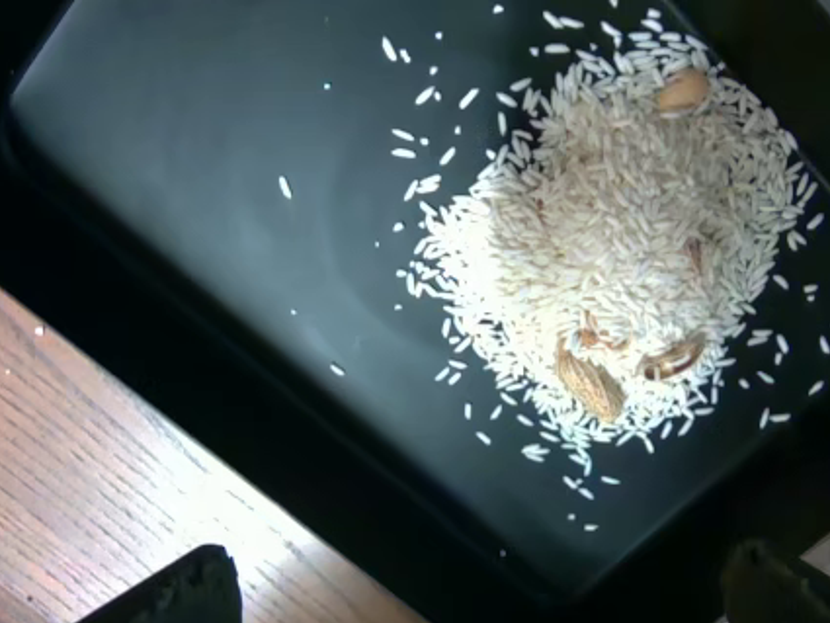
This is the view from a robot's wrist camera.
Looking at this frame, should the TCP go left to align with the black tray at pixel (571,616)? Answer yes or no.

no

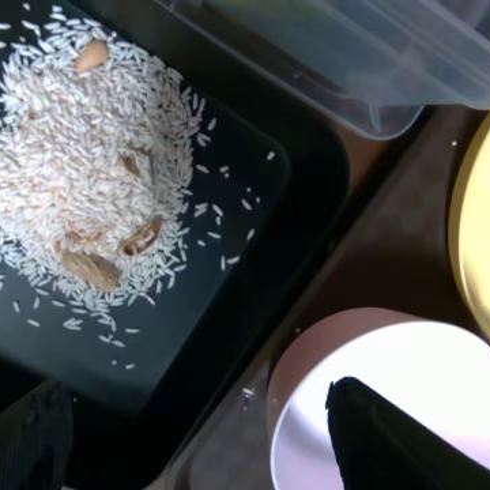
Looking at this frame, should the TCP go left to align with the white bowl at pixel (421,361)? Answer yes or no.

no

